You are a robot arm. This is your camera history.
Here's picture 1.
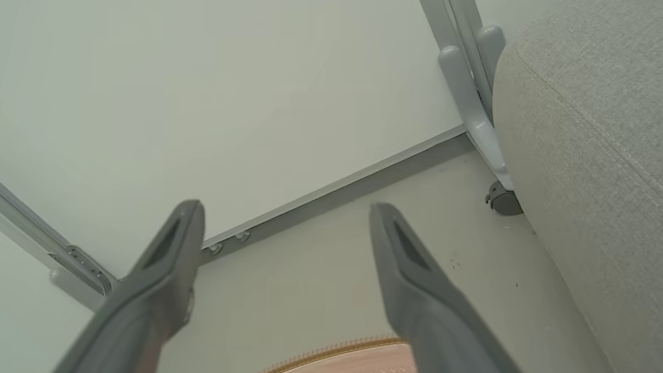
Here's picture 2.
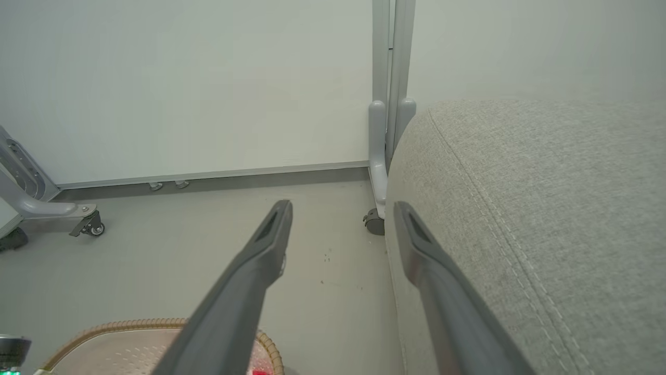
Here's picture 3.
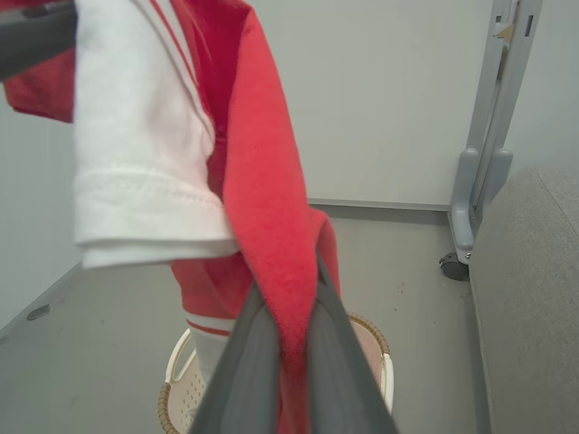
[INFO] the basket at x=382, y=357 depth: 404 millimetres
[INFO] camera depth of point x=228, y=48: 119 millimetres
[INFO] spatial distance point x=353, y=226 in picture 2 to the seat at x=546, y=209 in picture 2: 461 millimetres
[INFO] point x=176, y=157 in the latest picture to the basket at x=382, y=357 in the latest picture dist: 411 millimetres
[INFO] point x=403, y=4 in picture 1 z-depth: 703 millimetres
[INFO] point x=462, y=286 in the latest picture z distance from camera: 657 millimetres
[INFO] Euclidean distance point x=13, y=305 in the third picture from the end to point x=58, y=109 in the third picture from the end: 409 millimetres
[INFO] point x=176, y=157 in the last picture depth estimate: 90 millimetres
